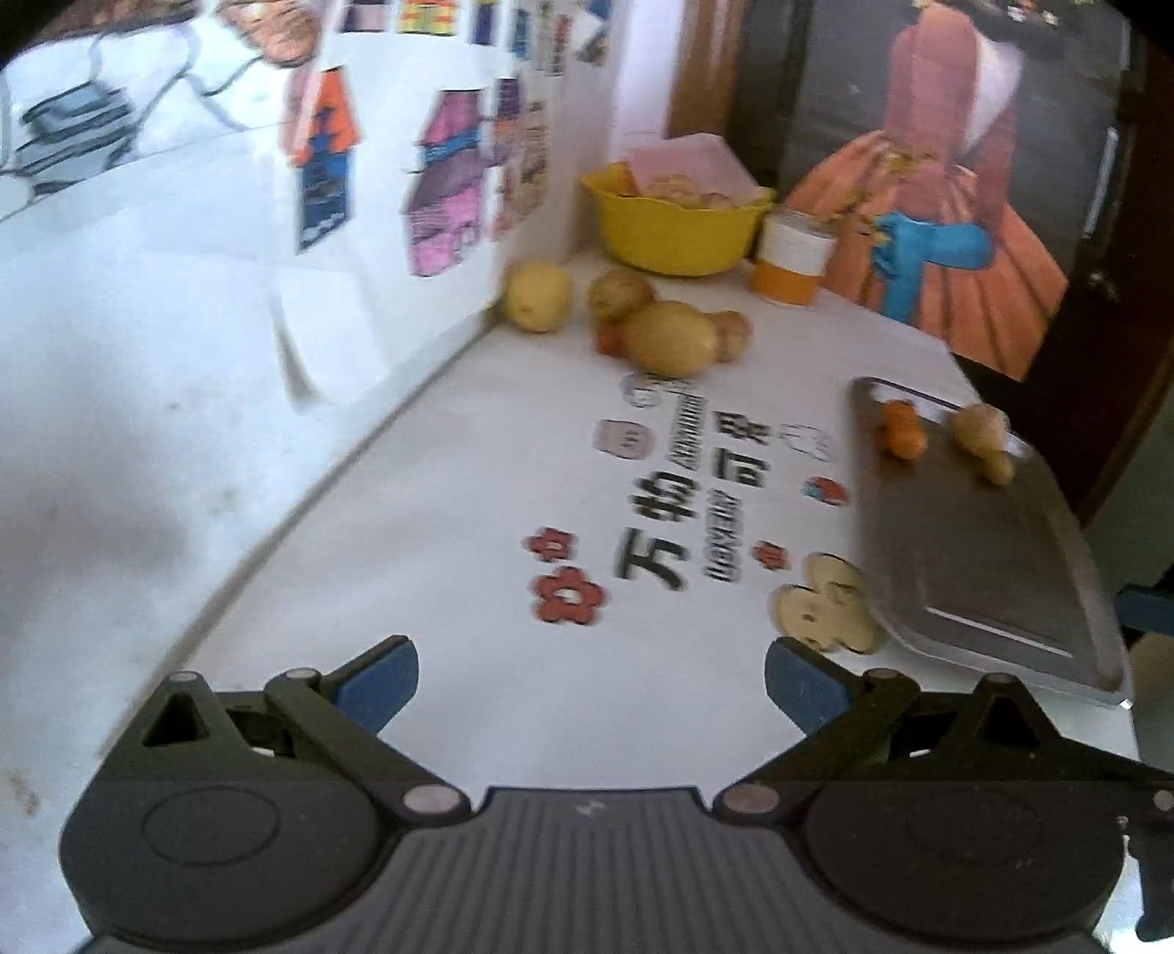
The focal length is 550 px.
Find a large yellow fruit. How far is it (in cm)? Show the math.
Location: (670, 339)
Edges: (626, 343), (719, 335)
Apparent span = √((719 - 626)² + (343 - 335)²) = 93 px
Actual span ≈ 6.5 cm
Depth = focal length · actual span / apparent span = 550 · 6.5 / 93 = 38.4 cm
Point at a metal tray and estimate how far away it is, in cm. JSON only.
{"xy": [980, 574], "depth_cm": 26.8}
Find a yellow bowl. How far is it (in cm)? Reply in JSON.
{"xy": [658, 236], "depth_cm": 49.8}
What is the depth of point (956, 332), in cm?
80.0
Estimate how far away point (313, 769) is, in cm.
6.1
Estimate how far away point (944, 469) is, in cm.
34.8
